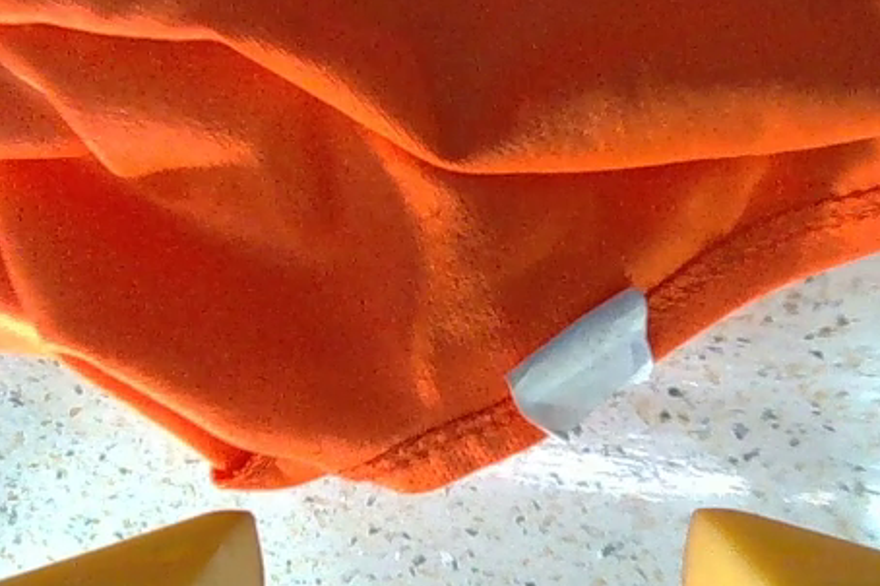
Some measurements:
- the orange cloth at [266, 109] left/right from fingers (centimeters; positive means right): -3
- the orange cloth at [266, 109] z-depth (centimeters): 12
